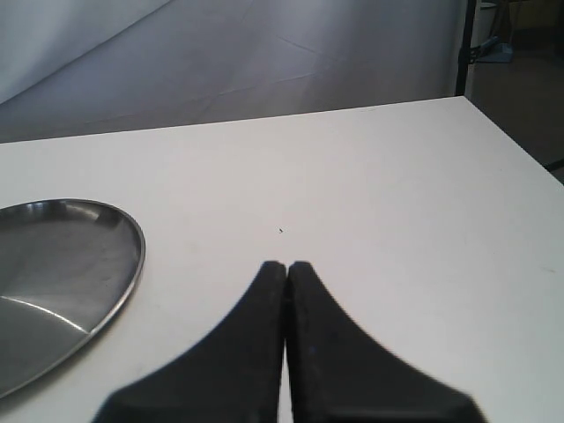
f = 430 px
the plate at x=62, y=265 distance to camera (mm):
405
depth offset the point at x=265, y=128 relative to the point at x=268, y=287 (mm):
529
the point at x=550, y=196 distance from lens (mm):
439
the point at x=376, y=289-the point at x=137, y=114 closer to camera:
point at x=376, y=289
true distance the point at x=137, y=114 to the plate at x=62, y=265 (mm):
612
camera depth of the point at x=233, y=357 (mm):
69
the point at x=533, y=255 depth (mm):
373
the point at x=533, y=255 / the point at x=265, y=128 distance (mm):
378
